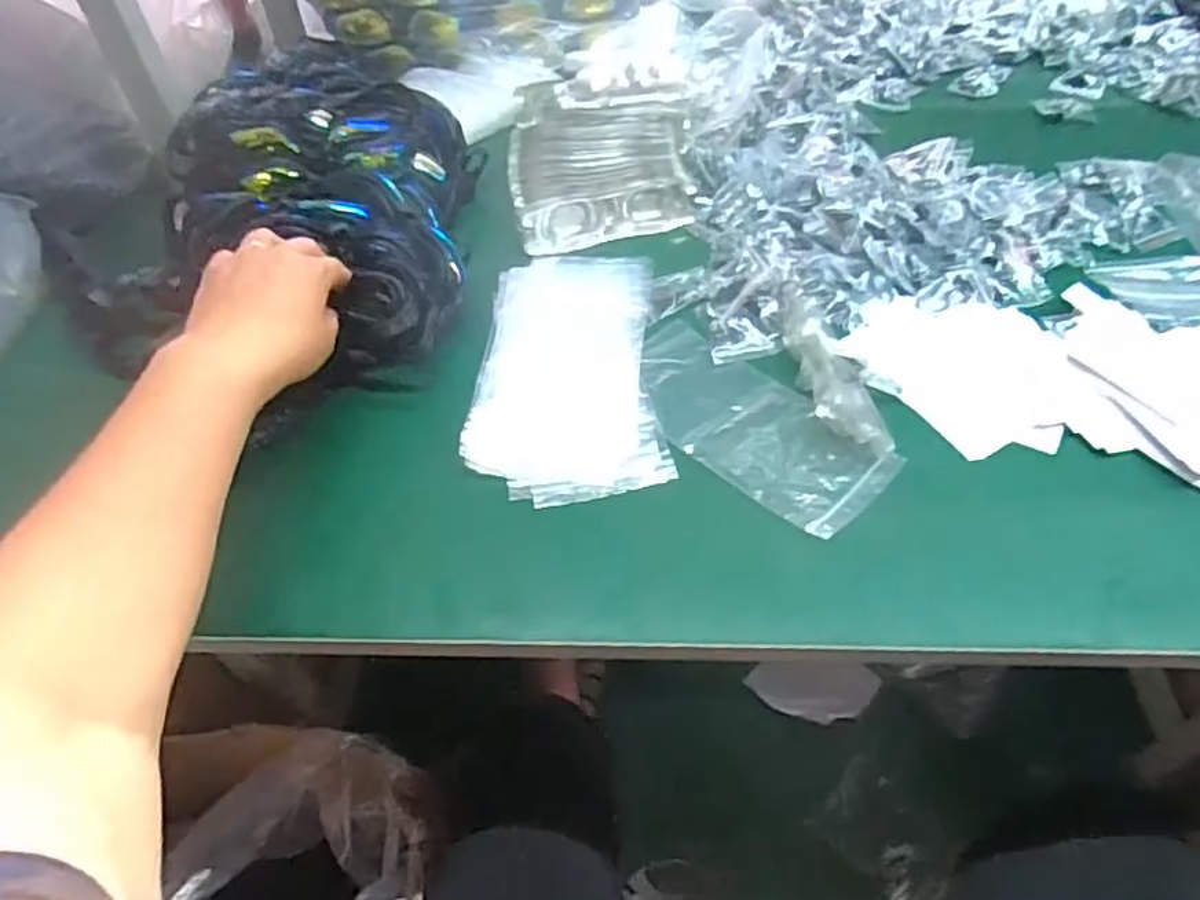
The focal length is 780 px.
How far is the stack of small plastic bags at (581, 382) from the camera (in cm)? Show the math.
Endpoints: (563, 256), (563, 505)
True size ≈ 18.8 cm
Size in pixels = 505 - 256 = 249 px
Distance = focal length * true size / size in pixels = 780 * 18.8 / 249 = 58.9 cm
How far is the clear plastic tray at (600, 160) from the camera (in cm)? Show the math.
Endpoints: (506, 175), (687, 176)
True size ≈ 16.8 cm
Size in pixels = sqrt((687 - 506)^2 + (176 - 175)^2) = 181 px
Distance = focal length * true size / size in pixels = 780 * 16.8 / 181 = 72.4 cm
